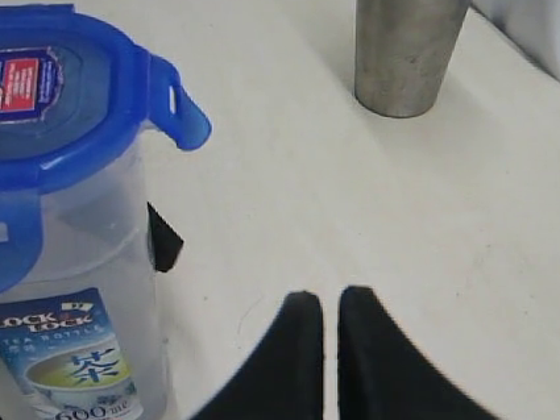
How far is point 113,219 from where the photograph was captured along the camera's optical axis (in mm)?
199

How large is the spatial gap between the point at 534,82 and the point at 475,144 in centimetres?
9.8

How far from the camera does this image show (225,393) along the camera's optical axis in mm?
81

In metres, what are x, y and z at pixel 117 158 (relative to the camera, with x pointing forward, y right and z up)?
(0.182, -0.045, 0.014)

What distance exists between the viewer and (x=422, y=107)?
0.460 metres

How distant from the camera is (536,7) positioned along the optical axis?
19.51 inches

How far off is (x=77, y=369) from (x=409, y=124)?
29.8 centimetres

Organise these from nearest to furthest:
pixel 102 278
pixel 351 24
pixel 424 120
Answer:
pixel 102 278
pixel 424 120
pixel 351 24

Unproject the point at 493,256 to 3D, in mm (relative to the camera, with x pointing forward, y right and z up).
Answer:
(378, 125, -27)

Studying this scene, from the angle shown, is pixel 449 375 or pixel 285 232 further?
pixel 285 232

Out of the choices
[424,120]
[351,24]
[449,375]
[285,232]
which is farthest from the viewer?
[351,24]

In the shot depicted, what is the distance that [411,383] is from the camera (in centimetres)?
8.2

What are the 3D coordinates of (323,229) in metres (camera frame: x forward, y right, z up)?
(0.389, 0.026, -0.012)

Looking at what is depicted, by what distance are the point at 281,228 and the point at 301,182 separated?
0.137ft

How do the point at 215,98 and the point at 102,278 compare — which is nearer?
the point at 102,278

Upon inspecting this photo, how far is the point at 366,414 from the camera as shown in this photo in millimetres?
77

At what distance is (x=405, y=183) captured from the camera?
0.418 meters

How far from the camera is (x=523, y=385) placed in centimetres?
32.3

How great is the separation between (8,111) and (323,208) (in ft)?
0.799

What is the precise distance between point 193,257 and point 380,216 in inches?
4.57

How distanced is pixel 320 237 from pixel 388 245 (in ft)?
0.131

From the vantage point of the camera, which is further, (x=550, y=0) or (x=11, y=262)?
(x=550, y=0)

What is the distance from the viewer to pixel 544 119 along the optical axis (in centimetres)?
46.9
